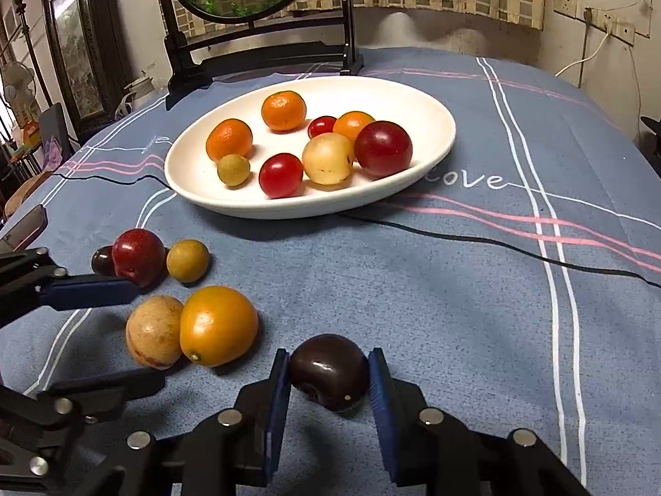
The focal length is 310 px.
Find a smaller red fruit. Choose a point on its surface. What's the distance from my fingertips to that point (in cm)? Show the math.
Where the fingertips would meet: at (334, 365), depth ~ 12.9 cm
Smaller red fruit: at (280, 173), depth ~ 19.6 cm
Ahead = object depth - fingertip depth = 19.6 - 12.9 = 6.7 cm
Right of the fingertips ~ -3.5 cm
Down from the fingertips ~ -10.6 cm
Straight-line distance = sqrt(ahead**2 + right**2 + down**2) = sqrt(6.7**2 + (-3.5)**2 + (-10.6)**2) = 13.0 cm
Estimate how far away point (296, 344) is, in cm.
14.9
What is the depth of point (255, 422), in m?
0.078
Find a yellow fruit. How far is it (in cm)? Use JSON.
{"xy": [218, 319], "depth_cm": 12.9}
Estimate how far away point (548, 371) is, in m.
0.120
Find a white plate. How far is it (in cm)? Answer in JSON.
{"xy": [190, 171], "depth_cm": 24.6}
